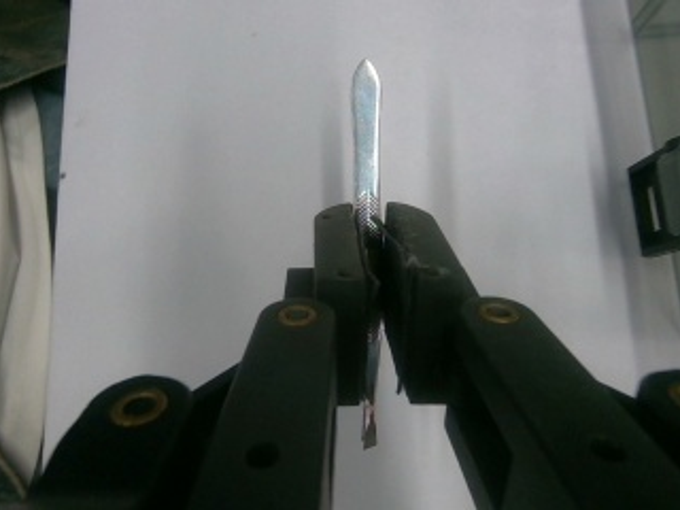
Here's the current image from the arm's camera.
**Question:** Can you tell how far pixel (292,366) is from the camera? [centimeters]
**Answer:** The depth is 6.1 centimeters.

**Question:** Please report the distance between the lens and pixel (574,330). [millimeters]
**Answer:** 133 millimeters from the camera.

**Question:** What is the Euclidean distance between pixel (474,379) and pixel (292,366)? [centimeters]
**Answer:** About 2.7 centimeters apart.

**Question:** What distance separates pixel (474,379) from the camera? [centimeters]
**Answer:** Around 6.7 centimeters.

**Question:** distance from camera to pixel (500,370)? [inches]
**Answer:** Approximately 2.4 inches.

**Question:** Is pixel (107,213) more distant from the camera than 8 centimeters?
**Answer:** yes

